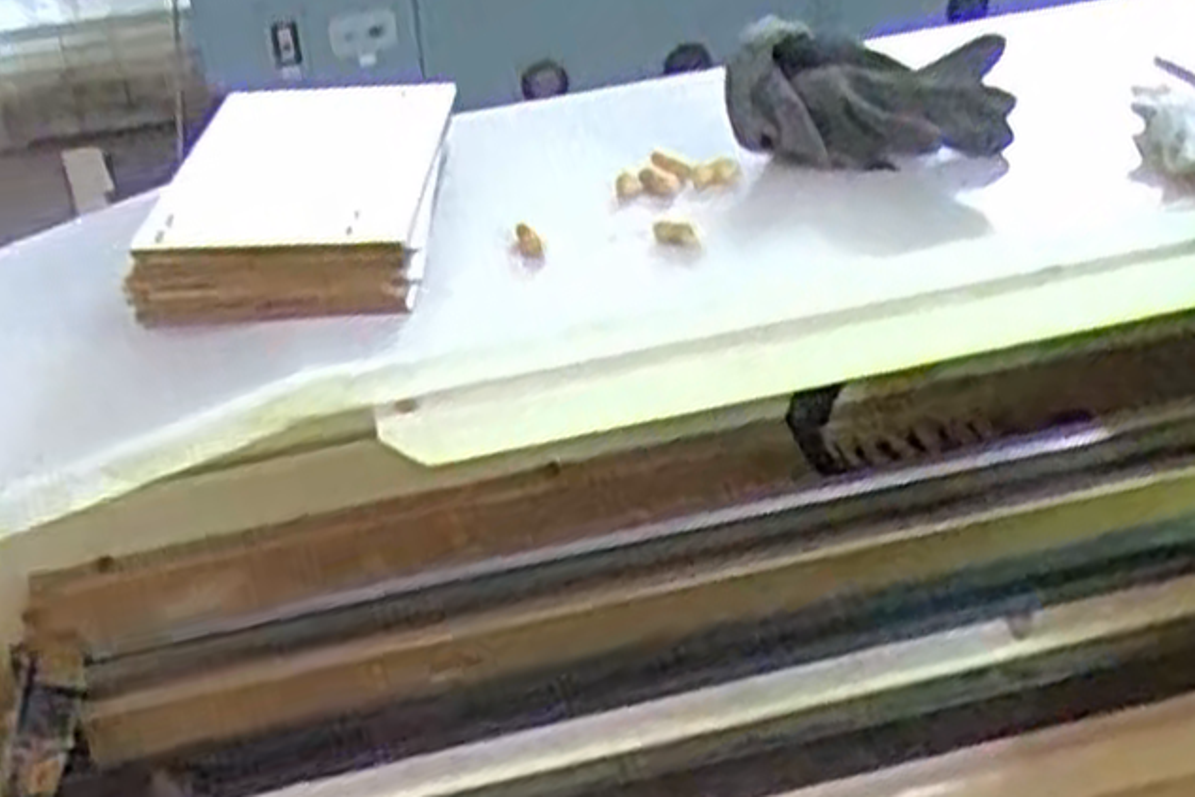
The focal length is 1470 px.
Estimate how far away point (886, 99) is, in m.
0.734
